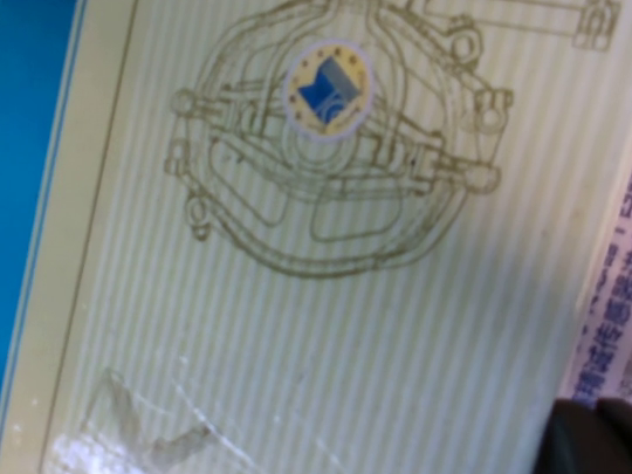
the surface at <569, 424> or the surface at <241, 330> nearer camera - The surface at <569, 424>
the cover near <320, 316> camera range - 5.1 inches
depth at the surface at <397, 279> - 4.9 inches
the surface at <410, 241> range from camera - 4.8 inches
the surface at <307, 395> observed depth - 5.1 inches
